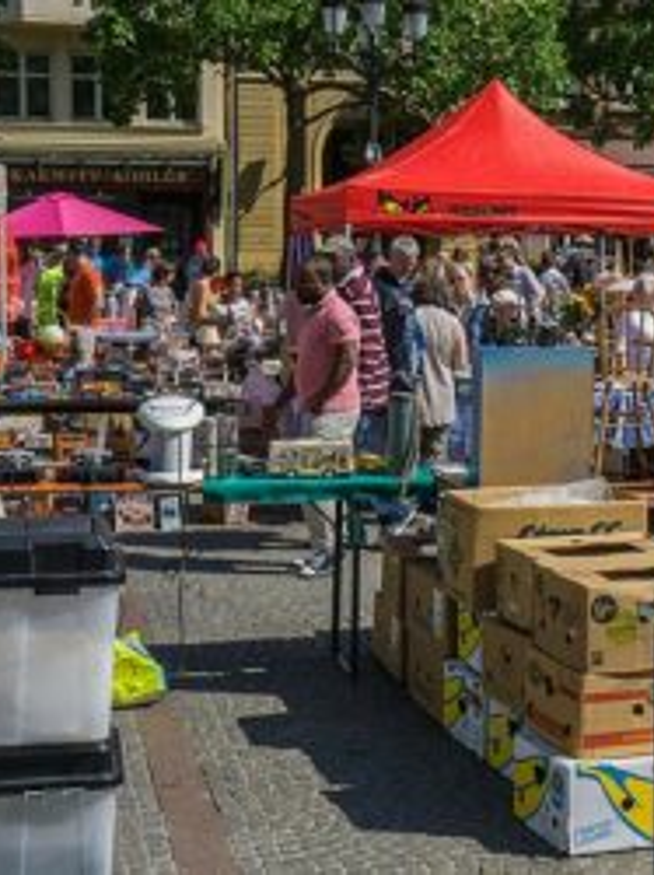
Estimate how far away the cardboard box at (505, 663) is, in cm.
727.3
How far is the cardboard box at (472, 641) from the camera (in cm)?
794.1
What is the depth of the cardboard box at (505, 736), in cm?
739.1
